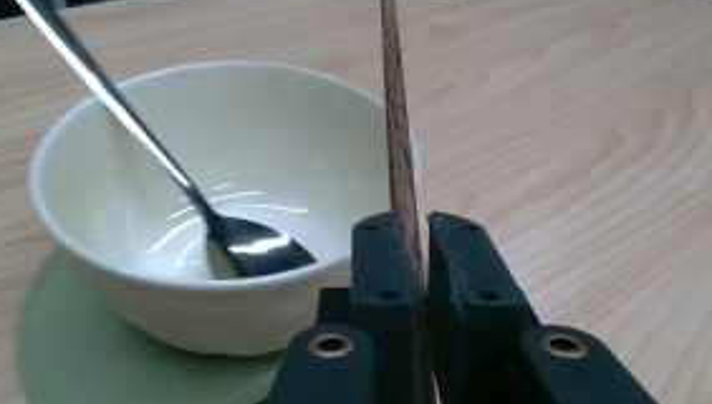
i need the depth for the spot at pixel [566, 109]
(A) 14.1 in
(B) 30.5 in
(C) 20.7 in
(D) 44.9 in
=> (A) 14.1 in
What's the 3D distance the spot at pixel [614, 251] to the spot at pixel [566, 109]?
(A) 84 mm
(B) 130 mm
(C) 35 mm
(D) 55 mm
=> (B) 130 mm
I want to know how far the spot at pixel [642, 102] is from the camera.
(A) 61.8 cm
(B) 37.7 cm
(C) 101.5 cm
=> (B) 37.7 cm
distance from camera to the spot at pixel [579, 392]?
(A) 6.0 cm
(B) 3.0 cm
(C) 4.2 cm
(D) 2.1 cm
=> (A) 6.0 cm
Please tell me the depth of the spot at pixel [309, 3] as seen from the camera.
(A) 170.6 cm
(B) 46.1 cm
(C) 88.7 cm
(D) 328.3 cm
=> (B) 46.1 cm
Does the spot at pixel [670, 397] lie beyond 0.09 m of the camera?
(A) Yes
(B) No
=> (A) Yes
